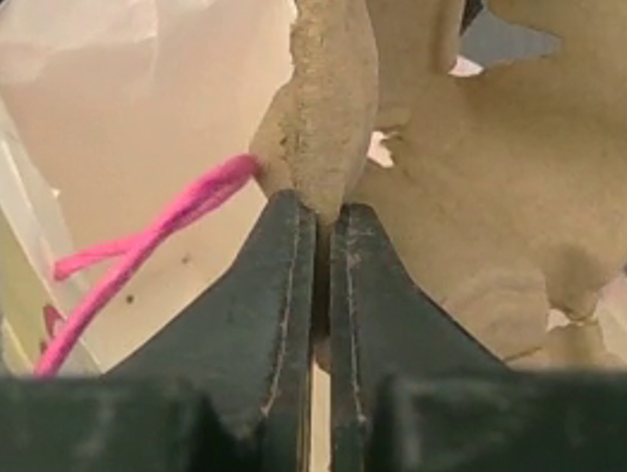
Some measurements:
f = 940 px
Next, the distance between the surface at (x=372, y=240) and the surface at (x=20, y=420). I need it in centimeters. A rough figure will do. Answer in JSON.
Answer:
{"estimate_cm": 9}
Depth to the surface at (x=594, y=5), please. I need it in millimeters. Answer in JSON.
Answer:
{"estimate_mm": 172}
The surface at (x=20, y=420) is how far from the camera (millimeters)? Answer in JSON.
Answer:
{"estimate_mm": 35}
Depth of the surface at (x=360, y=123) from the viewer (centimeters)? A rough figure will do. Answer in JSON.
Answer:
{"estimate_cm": 13}
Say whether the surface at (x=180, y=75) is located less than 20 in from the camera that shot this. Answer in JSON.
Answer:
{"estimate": true}
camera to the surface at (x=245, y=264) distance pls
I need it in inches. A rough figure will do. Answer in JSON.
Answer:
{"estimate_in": 4}
